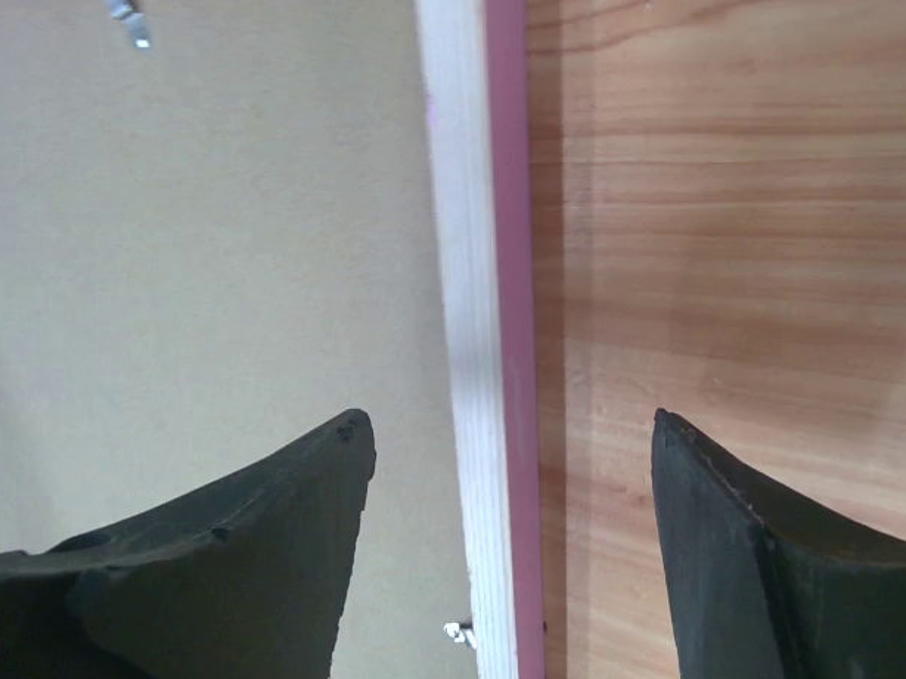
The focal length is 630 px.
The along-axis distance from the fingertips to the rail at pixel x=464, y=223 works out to 3.4 cm.
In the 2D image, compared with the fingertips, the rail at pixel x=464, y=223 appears higher.
